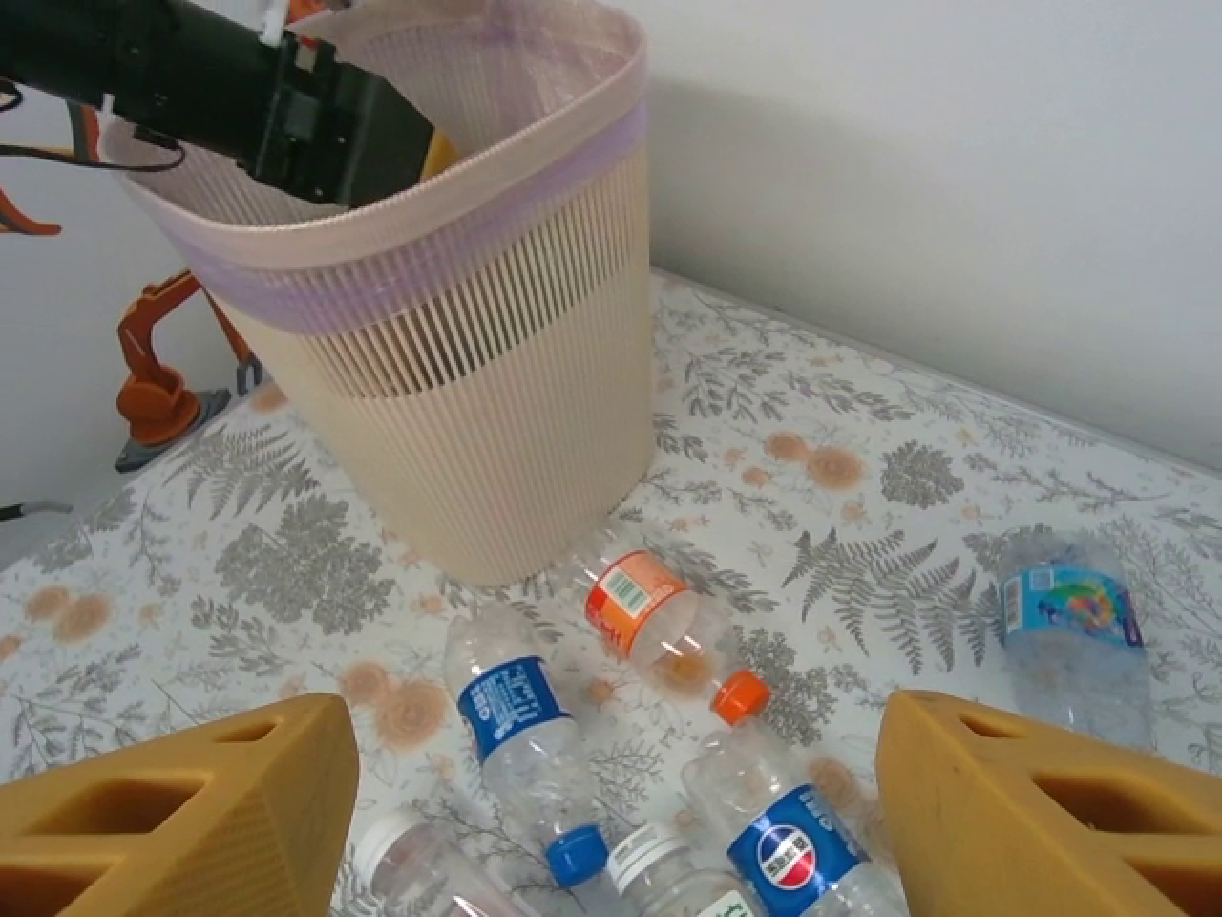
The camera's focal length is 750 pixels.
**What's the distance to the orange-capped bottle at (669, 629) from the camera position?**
The orange-capped bottle at (669, 629) has a depth from the camera of 43.1 centimeters.

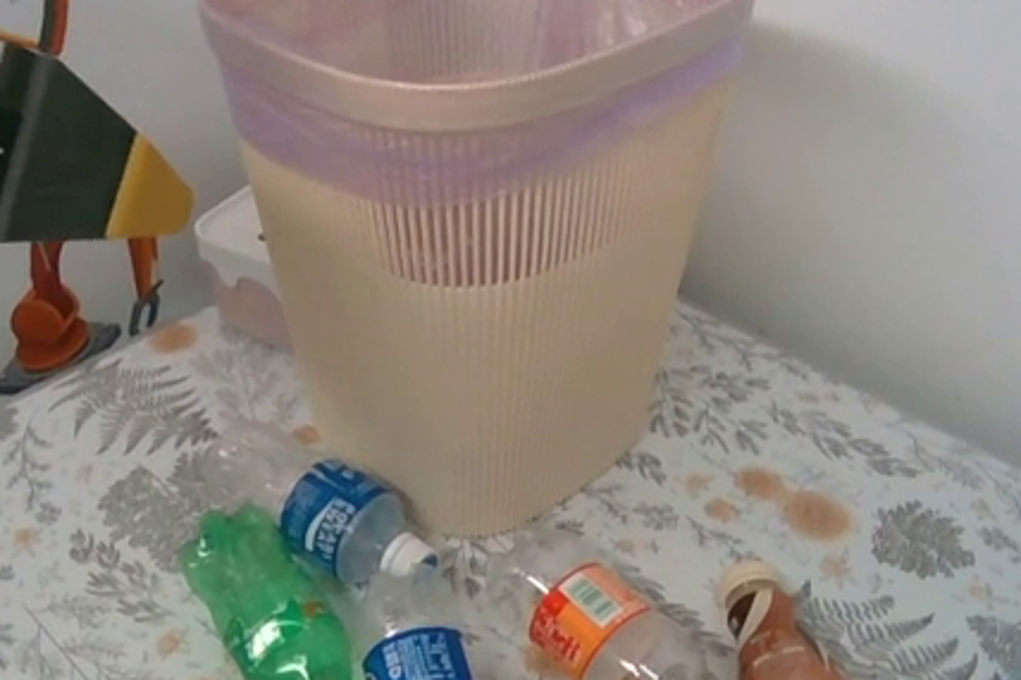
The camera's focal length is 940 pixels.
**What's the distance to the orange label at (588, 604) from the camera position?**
The orange label at (588, 604) has a depth from the camera of 48.5 centimeters.

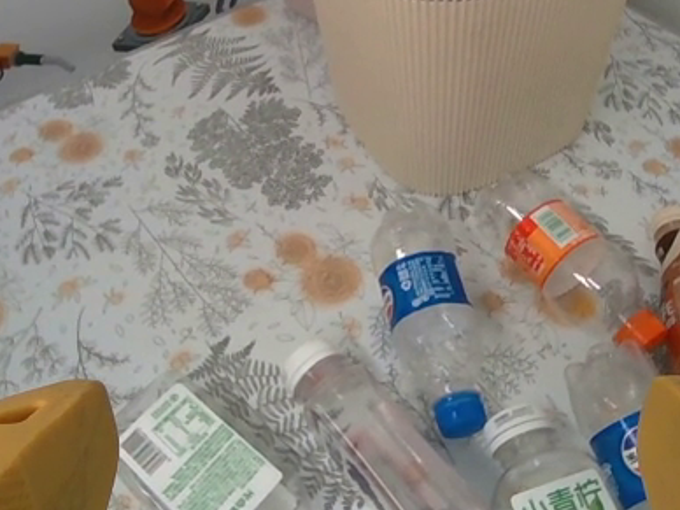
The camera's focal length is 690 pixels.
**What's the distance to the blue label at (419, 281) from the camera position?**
The blue label at (419, 281) has a depth from the camera of 45.4 centimeters.

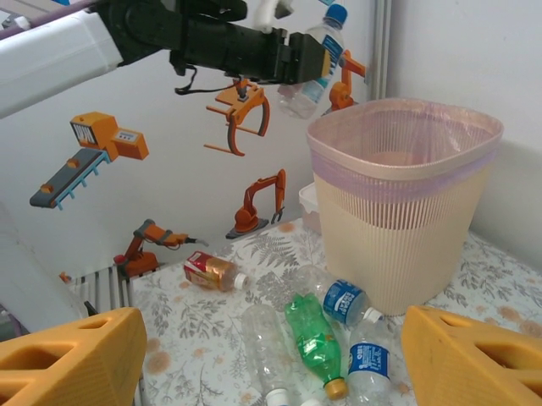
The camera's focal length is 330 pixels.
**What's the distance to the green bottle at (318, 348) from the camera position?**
The green bottle at (318, 348) has a depth from the camera of 48.5 centimeters.

